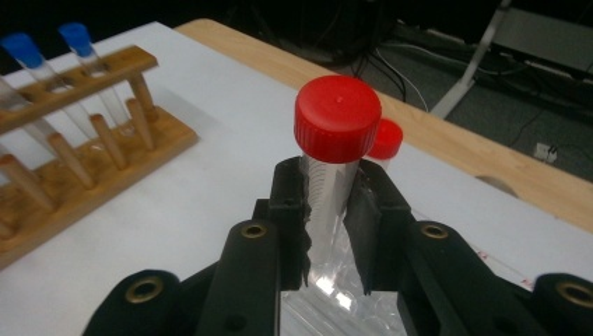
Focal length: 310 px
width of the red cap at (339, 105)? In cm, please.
around 1.6 centimeters
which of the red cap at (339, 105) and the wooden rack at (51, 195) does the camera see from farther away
the wooden rack
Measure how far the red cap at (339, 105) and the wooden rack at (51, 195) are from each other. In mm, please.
around 286 millimeters
